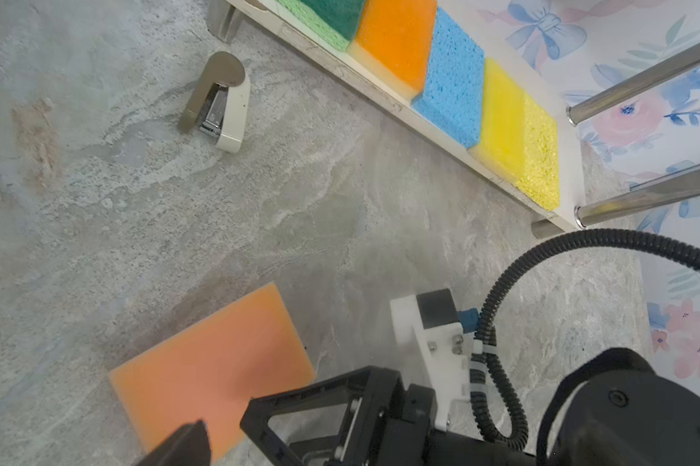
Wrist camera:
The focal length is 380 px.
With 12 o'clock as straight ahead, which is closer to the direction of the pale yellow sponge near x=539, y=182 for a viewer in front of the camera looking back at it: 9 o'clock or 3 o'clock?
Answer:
9 o'clock
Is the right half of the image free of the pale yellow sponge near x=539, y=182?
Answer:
no
